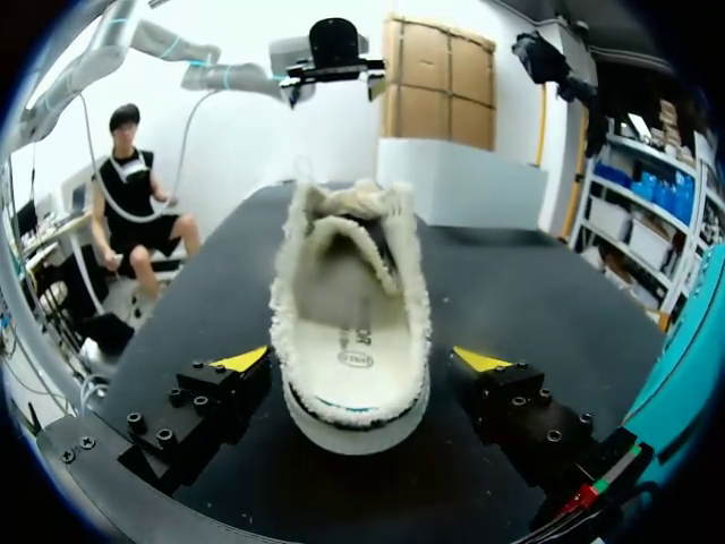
[INFO] the shoe at (354, 319) depth estimate: 139 millimeters
[INFO] depth to the spot at (420, 445): 97 millimeters
[INFO] camera depth of the spot at (297, 377): 88 millimeters
[INFO] lens-to-spot at (467, 158) distance: 334 millimeters
